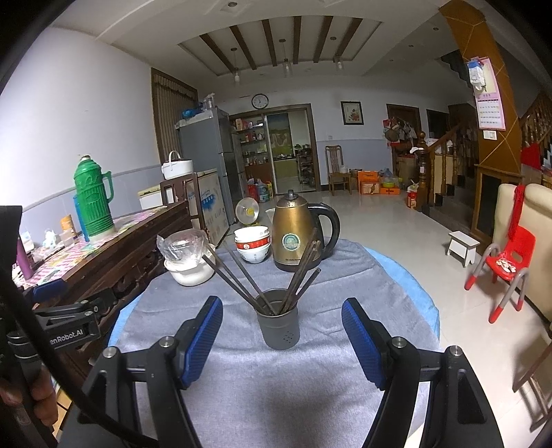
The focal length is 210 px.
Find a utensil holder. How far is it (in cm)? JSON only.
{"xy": [280, 330], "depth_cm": 35.8}
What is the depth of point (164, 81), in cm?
208.3
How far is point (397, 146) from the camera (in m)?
4.159
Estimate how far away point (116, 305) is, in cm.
51.8
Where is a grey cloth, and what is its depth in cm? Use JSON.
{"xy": [309, 394], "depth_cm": 28.3}
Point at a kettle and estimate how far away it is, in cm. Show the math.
Pixel: (296, 218)
Edge pixels: (285, 270), (315, 203)
Size in the image = sqrt((315 - 285)^2 + (270 - 203)^2) = 73 px
Actual size: about 22.3 cm
Distance = focal length * actual size / size in the image = 210 * 22.3 / 73 = 64.2 cm
